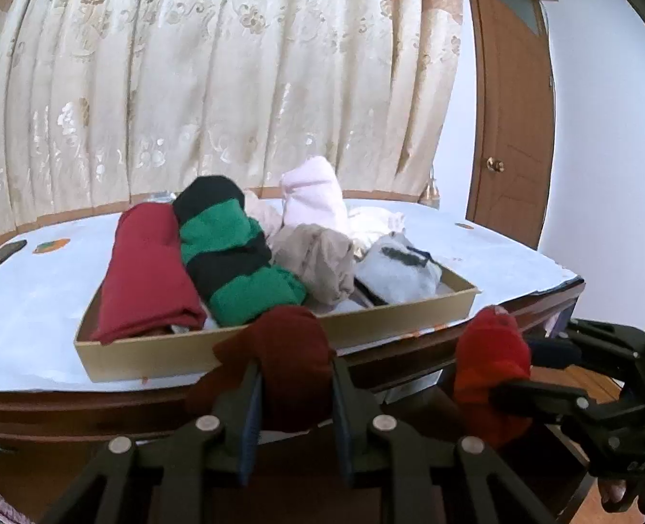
Depth estimate for the spot at (310,183), please.
A. 0.08 m B. 0.31 m C. 0.15 m
B.
Which is further into the scene, the spot at (182,213) or the spot at (223,330)?
A. the spot at (223,330) B. the spot at (182,213)
B.
Distance, the spot at (193,149) to the spot at (310,183)?
A. 0.21 m B. 0.43 m
B.
Next, the distance between the spot at (530,393) and the spot at (242,372).
A. 0.13 m B. 0.04 m C. 0.07 m
A.
